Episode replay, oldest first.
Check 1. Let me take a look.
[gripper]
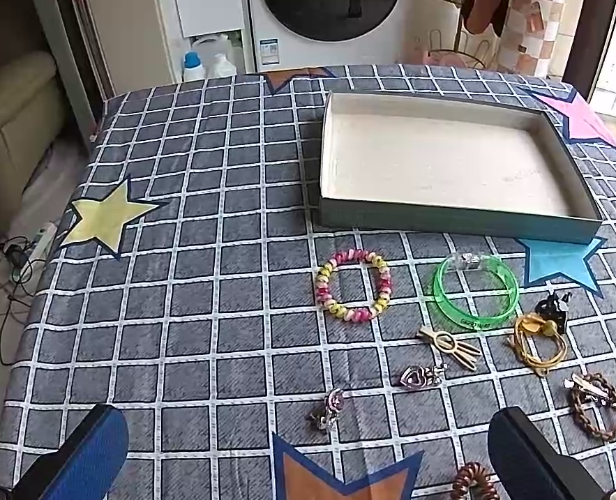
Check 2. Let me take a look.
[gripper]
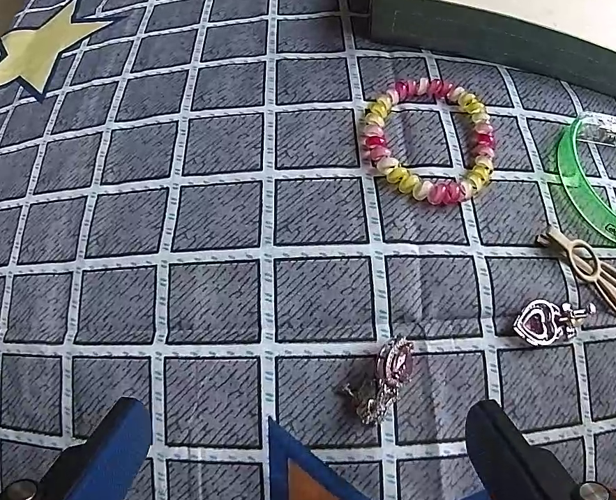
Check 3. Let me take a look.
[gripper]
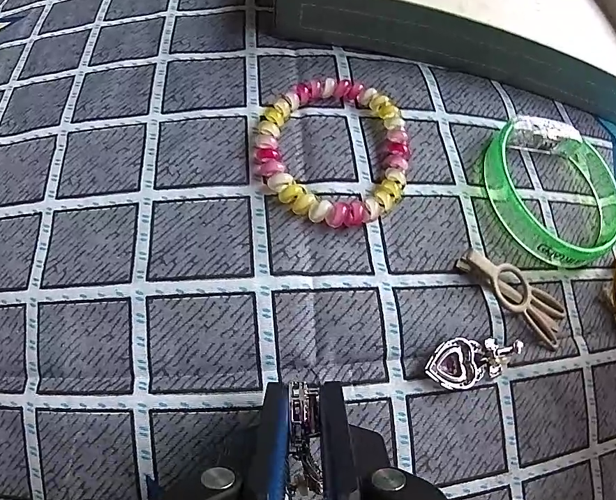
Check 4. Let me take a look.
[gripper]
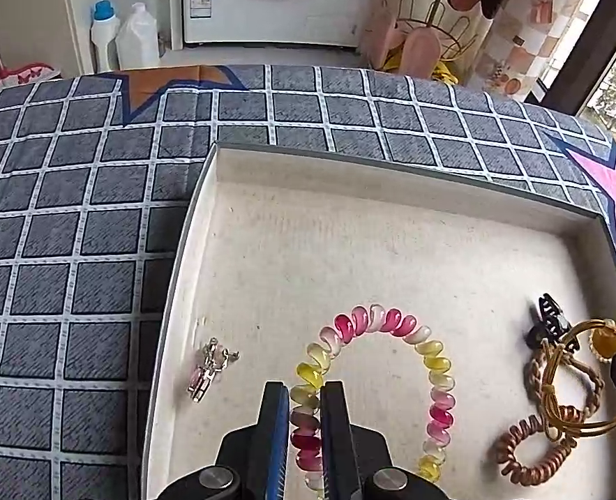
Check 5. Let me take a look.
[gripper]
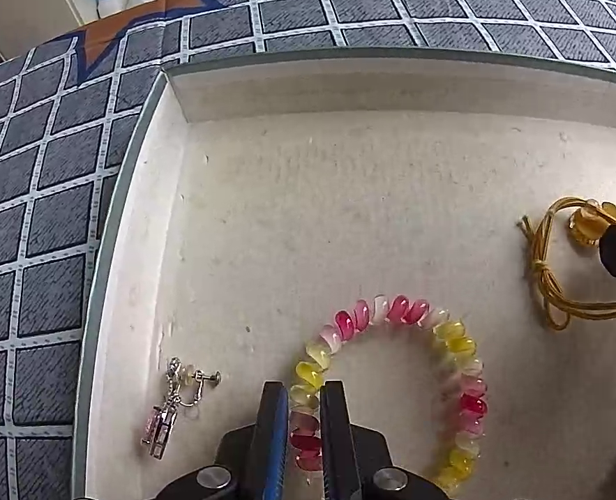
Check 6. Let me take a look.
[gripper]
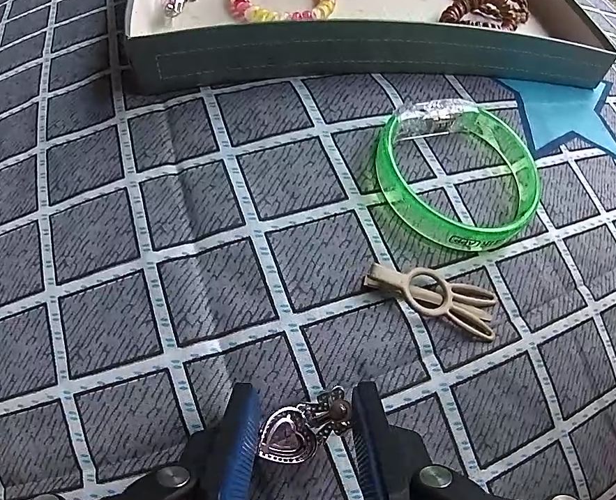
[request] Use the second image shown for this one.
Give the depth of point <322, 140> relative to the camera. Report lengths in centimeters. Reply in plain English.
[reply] Point <322, 140> appears at a camera distance of 19.5 cm.
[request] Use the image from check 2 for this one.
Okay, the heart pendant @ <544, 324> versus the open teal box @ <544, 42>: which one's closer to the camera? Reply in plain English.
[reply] The nearer to the camera, of the heart pendant @ <544, 324> and the open teal box @ <544, 42>, is the heart pendant.
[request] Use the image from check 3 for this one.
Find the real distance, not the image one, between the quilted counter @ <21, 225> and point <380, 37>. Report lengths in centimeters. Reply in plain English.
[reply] A straight line from the quilted counter @ <21, 225> to point <380, 37> would be 18.4 cm long.
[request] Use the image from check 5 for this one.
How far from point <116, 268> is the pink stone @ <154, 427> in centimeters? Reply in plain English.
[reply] The 3D distance between the pink stone @ <154, 427> and point <116, 268> comes to 5.4 cm.
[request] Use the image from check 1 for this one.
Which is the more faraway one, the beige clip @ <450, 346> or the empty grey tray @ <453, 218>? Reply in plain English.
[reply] Ranking the beige clip @ <450, 346> and the empty grey tray @ <453, 218> by depth, the farther comes out as the empty grey tray.
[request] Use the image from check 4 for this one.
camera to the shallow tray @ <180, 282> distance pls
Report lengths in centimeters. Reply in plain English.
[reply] The estimated depth of the shallow tray @ <180, 282> from the camera is 21.0 cm.
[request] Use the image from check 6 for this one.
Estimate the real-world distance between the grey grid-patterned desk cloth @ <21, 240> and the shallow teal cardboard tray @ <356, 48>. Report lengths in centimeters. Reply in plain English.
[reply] The 3D distance between the grey grid-patterned desk cloth @ <21, 240> and the shallow teal cardboard tray @ <356, 48> comes to 17.7 cm.
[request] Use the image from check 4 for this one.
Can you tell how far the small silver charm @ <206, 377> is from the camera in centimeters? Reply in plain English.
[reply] The small silver charm @ <206, 377> lies at roughly 19.6 cm from the camera.
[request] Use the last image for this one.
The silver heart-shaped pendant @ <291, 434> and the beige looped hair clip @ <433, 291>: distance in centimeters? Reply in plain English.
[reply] In the real scene, the silver heart-shaped pendant @ <291, 434> and the beige looped hair clip @ <433, 291> are separated by 7.4 cm, point to point.
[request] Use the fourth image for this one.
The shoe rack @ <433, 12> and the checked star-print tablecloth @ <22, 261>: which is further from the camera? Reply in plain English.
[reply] Comparing the shoe rack @ <433, 12> with the checked star-print tablecloth @ <22, 261>, the object at greater depth is the shoe rack.
